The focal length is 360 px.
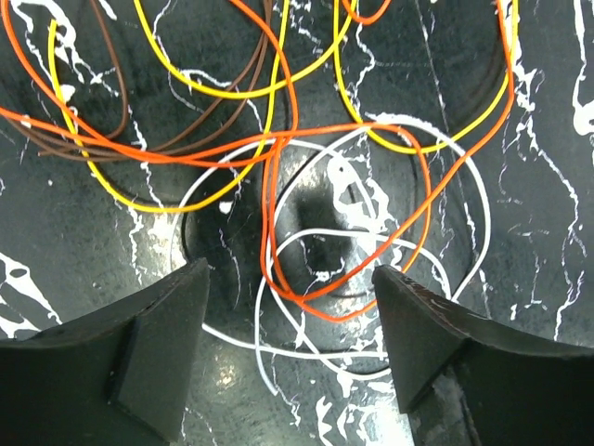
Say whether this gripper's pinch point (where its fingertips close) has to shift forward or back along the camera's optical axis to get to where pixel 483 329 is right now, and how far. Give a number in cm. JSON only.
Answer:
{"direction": "back", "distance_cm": 6.7}

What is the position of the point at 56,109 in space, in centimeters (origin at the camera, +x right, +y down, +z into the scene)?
(-10.3, -5.0, 15.2)

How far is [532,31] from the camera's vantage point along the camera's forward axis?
172 millimetres

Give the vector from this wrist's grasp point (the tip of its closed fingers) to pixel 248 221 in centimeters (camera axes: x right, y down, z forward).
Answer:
(-2.2, -2.2, 2.0)

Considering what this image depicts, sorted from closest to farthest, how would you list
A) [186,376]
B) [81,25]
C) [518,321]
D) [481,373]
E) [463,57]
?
[481,373], [186,376], [81,25], [463,57], [518,321]

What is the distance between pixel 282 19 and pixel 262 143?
54 millimetres

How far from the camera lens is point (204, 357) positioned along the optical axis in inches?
6.99

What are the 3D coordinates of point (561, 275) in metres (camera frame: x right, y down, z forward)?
(0.144, 0.027, 0.195)

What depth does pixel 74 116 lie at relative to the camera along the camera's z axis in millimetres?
150

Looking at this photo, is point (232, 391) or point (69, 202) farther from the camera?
point (232, 391)

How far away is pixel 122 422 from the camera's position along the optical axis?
7.4 centimetres

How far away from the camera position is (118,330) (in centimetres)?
7.5

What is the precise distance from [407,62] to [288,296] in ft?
0.406

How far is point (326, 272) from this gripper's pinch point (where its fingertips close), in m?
0.033

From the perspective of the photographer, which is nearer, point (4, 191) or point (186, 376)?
point (186, 376)

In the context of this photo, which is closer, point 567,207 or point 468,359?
point 468,359

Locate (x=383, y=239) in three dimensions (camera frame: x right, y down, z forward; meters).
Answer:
(0.042, 0.006, 0.179)

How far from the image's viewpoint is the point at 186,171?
163mm

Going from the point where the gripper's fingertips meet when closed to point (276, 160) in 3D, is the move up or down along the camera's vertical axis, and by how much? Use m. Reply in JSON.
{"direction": "up", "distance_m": 0.049}

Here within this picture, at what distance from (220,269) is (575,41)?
20.6cm

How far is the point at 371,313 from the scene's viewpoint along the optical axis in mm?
185

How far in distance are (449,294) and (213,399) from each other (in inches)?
5.24

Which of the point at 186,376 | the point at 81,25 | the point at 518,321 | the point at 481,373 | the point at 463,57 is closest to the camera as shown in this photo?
the point at 481,373

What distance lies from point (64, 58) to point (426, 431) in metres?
0.190

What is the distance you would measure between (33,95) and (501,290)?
24.1 centimetres

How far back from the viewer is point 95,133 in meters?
0.152

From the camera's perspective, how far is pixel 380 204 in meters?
0.176
